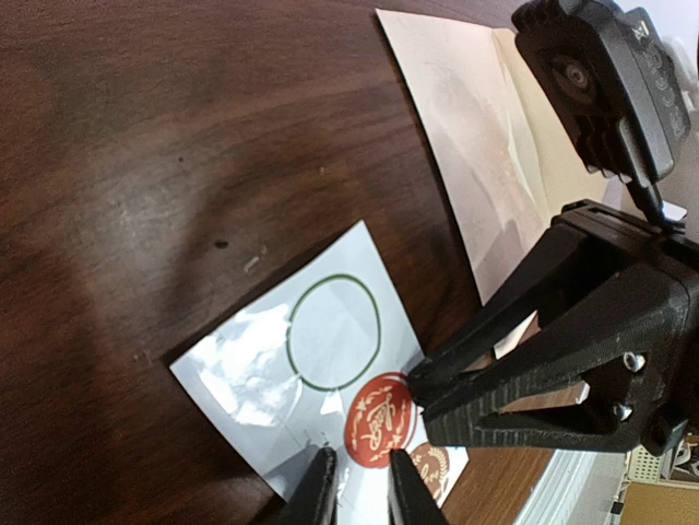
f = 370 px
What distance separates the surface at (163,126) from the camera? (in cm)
About 7.0 cm.
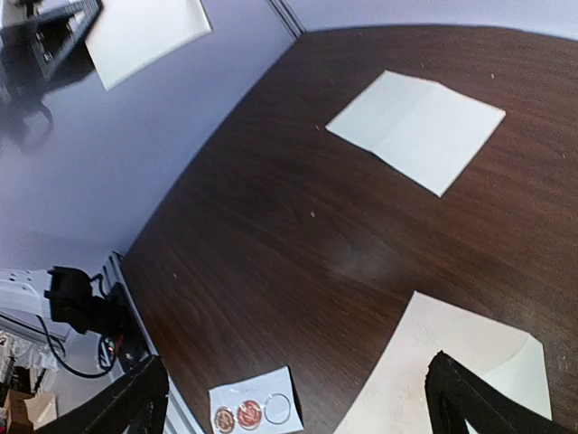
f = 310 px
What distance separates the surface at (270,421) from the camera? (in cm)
About 25.6 cm.
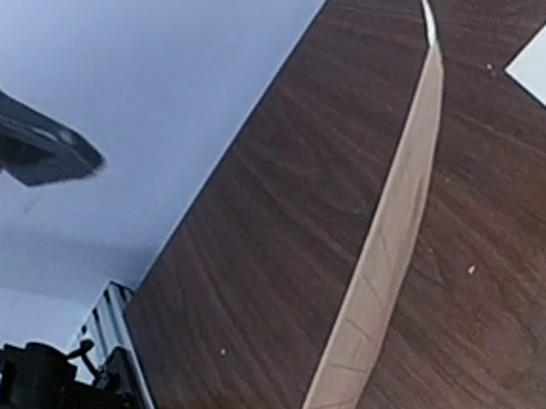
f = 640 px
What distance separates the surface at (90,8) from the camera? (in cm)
About 62.7 cm.
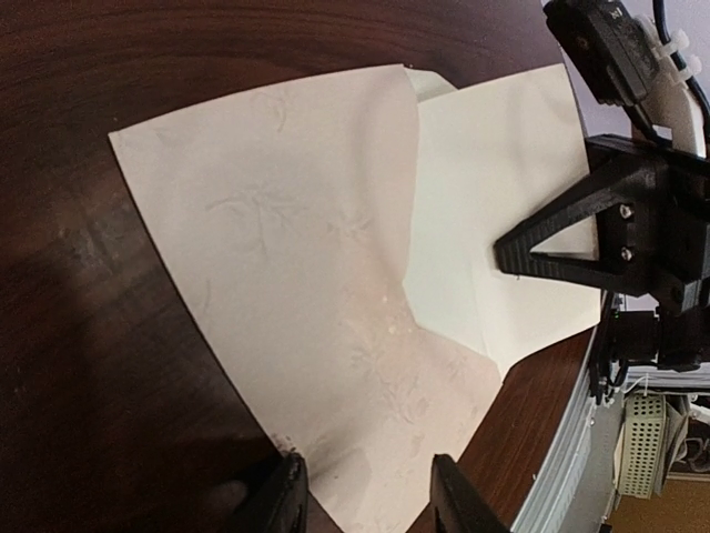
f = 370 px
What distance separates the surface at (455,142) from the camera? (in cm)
About 14.2 cm.
